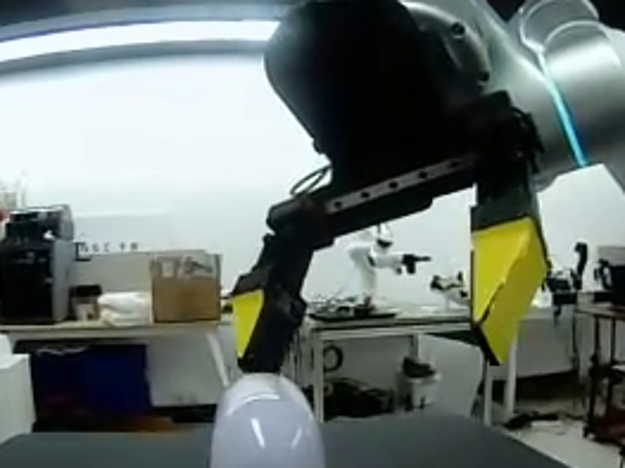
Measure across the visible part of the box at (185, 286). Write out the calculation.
Physical size ≈ 34.2 cm
Edges: (185, 253), (185, 321)
Apparent size = 321 - 253 = 68 px
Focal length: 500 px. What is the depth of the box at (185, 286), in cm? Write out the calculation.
Depth = focal length × physical size / apparent size = 500 × 34.2 / 68 = 251.5 cm
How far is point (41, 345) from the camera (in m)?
2.698
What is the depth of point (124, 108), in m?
3.060
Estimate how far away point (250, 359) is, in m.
0.194
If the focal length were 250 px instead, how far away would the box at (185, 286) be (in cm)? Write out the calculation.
Depth = focal length × physical size / apparent size = 250 × 34.2 / 68 = 125.7 cm
